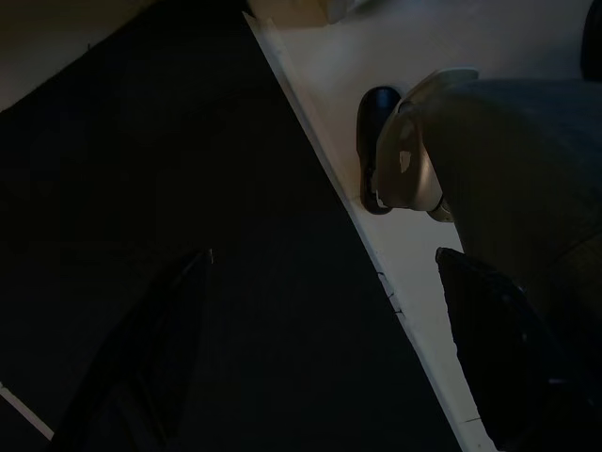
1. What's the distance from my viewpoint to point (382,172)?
Close to 336 millimetres.
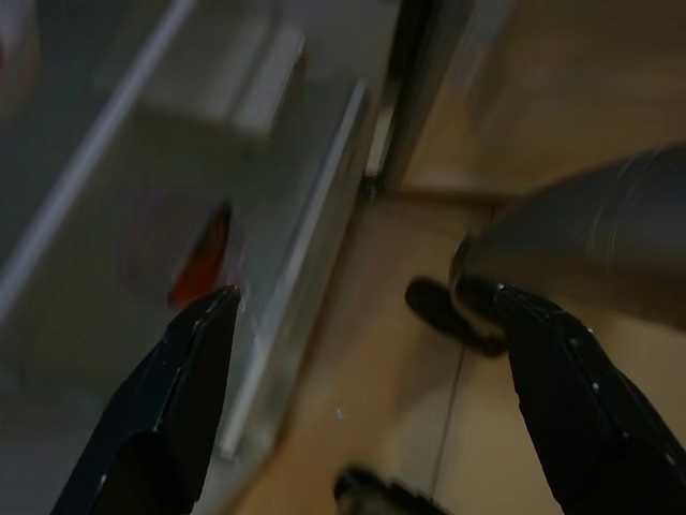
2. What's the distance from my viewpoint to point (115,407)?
Close to 68 millimetres.
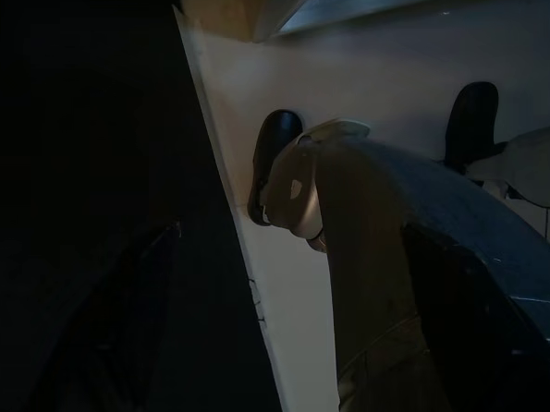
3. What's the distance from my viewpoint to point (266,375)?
Close to 685 millimetres.
